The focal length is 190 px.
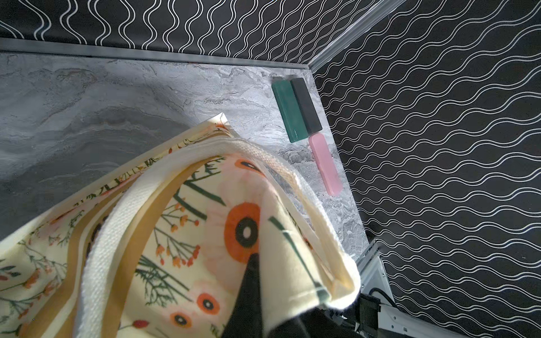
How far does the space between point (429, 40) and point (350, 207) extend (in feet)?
1.776

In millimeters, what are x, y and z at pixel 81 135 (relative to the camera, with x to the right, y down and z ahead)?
(-321, -41, 327)

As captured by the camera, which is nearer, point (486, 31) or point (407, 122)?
point (486, 31)

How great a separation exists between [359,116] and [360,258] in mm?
498

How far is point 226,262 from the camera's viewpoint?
0.363ft

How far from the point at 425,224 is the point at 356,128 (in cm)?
38.8

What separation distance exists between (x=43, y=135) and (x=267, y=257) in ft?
1.398

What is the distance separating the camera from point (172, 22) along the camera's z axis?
1.333 feet

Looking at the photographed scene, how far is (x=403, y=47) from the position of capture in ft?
1.933

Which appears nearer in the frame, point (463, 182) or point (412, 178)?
point (463, 182)

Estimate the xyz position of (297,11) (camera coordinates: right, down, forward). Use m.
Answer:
(0.082, -0.379, 0.510)

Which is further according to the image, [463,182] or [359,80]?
[359,80]

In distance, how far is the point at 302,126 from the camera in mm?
651

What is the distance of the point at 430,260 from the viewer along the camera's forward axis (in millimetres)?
646

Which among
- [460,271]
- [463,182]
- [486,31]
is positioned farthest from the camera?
[460,271]

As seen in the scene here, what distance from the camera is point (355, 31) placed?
2.197 feet

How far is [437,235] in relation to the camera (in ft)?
2.031

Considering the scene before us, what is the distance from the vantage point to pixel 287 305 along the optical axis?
6.2 centimetres

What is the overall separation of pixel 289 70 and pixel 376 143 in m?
0.412

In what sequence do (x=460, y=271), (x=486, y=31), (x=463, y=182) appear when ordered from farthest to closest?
(x=460, y=271), (x=463, y=182), (x=486, y=31)

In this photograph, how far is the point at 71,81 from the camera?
33.4cm

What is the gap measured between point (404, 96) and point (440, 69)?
0.102m

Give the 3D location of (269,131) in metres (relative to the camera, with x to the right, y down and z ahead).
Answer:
(0.007, -0.083, 0.572)
